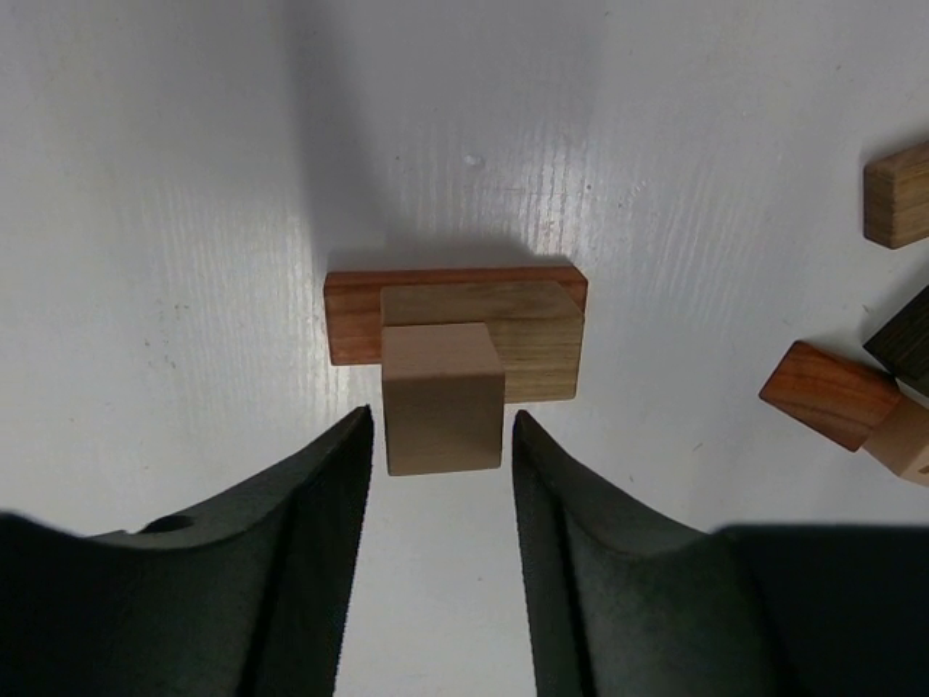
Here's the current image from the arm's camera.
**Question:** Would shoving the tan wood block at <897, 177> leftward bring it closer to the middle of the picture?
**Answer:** Yes

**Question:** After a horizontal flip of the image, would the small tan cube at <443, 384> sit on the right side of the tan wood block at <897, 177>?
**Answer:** Yes

